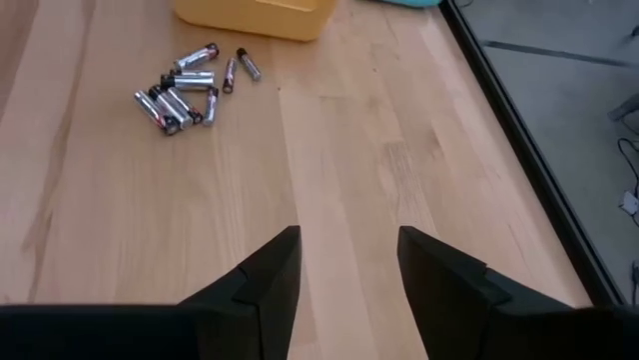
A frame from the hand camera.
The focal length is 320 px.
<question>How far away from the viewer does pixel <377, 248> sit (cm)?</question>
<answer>Around 30.0 centimetres.</answer>
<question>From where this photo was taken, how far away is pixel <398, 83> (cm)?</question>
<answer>The depth is 42.3 centimetres.</answer>
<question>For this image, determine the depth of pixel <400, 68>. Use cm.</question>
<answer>43.9 centimetres from the camera.</answer>
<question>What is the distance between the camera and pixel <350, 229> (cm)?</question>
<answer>Depth: 30.2 centimetres.</answer>
